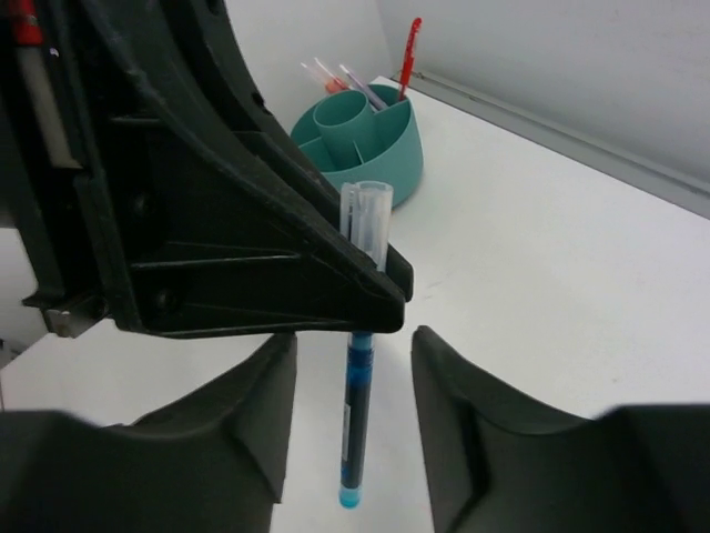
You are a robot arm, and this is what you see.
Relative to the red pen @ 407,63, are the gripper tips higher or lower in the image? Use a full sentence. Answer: The gripper tips are lower in the image.
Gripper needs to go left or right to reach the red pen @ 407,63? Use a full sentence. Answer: With the gripper as reference, the red pen @ 407,63 sits to the right.
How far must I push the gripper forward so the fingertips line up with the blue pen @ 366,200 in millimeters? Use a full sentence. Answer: Along the gripper's pointing direction, the blue pen @ 366,200 lies ahead of the fingertips by 20 millimeters.
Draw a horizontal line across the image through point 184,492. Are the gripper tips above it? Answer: Yep.
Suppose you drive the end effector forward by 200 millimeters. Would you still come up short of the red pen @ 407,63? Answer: yep
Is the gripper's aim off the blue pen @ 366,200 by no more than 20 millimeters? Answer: nope
